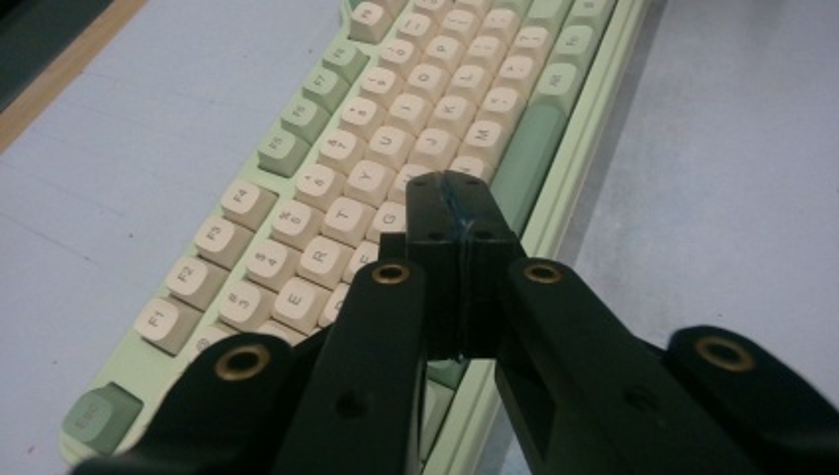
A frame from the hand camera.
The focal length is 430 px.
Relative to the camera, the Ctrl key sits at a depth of 0.15 m.
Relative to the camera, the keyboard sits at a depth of 0.19 m.
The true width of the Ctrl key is 0.02 m.
